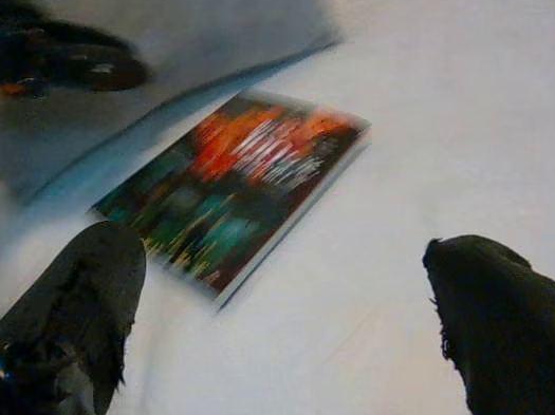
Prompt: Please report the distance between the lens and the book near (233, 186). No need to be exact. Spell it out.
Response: Thirty-five centimetres.

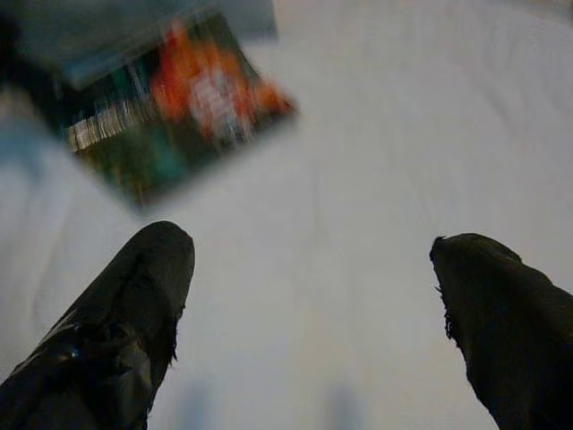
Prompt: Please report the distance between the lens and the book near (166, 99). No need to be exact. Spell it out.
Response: Thirty-five centimetres.

